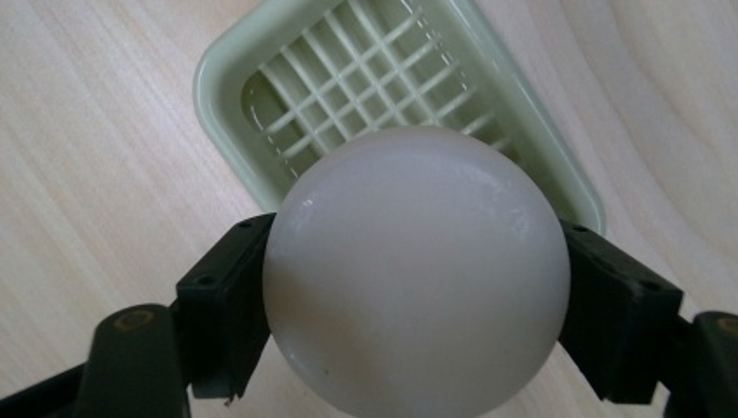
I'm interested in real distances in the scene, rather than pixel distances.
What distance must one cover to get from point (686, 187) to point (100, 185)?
8.86 inches

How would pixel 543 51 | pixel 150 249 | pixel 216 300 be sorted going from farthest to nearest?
pixel 150 249 → pixel 543 51 → pixel 216 300

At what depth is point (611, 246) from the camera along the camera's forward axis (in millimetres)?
79

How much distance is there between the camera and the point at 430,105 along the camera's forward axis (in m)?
0.134

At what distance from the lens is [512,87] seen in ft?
0.348

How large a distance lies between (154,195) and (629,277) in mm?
157

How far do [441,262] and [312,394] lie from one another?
0.401ft

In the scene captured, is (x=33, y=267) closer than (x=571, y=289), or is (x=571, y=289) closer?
(x=571, y=289)

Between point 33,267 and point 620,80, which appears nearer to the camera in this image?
point 620,80

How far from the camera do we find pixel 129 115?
144mm

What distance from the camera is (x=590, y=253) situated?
7.7 cm

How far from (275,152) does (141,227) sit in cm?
6.7

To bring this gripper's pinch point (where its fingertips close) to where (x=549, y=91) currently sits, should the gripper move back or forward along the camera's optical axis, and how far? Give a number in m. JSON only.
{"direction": "forward", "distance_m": 0.023}

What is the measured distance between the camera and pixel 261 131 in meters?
0.134

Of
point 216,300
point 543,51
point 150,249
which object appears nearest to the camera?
point 216,300

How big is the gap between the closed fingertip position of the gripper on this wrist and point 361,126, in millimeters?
45

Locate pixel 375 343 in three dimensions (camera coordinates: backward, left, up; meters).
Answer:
(-0.075, -0.001, -0.027)

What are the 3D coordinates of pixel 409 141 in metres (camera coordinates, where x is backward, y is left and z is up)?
(-0.073, -0.008, 0.013)

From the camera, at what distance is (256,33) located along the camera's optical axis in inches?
4.16

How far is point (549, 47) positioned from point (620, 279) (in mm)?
96

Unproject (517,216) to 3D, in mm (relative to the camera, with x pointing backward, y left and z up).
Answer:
(-71, -28, -2)

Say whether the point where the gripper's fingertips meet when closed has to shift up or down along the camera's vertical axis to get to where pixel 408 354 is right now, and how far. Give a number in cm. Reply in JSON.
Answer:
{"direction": "down", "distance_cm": 2.2}

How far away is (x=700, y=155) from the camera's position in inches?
5.35

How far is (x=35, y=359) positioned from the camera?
16.6 cm

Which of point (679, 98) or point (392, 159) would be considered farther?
point (679, 98)

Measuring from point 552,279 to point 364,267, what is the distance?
0.121ft

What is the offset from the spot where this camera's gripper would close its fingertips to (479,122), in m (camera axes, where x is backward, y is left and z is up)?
(-0.020, -0.030, 0.037)
